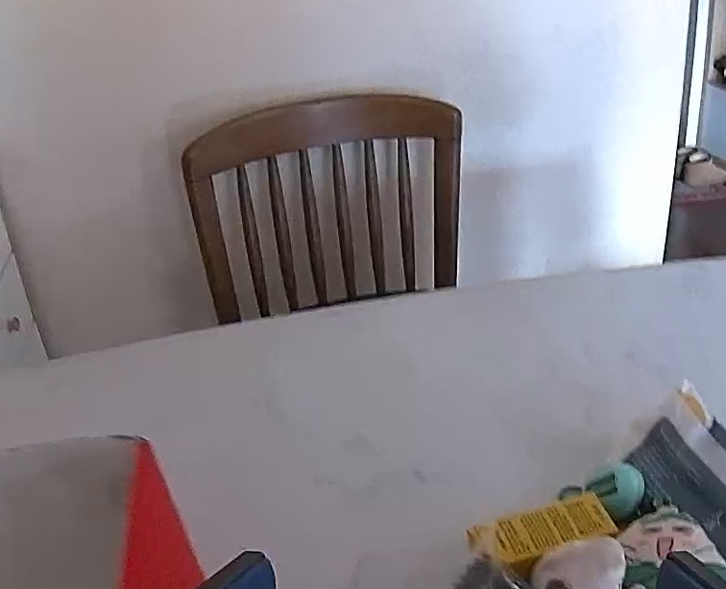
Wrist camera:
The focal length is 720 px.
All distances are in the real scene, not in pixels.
distance from the spot at pixel (301, 555) to the spot at pixel (90, 580)	4.7 in.
distance from the spot at pixel (350, 300) to the spot at pixel (311, 121)	13.1 in.
distance from the spot at pixel (133, 194) to the spot at pixel (203, 327)	11.3 in.
how much farther the spot at pixel (311, 121) is than the spot at pixel (301, 555)	29.0 in.
viewer distance to the spot at pixel (75, 383)	21.7 in.
the spot at pixel (350, 300) depth value	50.4 in.
the spot at pixel (203, 327) z-depth	52.1 in.
the spot at pixel (133, 194) vs the spot at pixel (90, 580) farther	The spot at pixel (133, 194).
